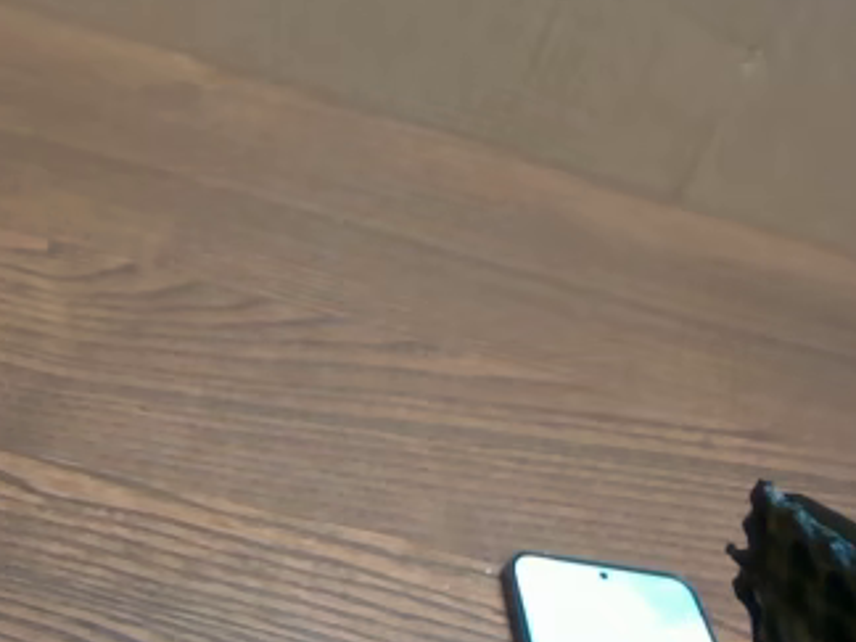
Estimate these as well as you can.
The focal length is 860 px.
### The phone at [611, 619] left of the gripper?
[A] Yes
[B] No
[B] No

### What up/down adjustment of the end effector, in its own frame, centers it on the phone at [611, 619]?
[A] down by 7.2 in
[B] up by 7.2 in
[A] down by 7.2 in

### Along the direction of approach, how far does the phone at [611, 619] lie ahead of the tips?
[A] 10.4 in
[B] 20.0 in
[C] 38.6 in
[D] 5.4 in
[D] 5.4 in

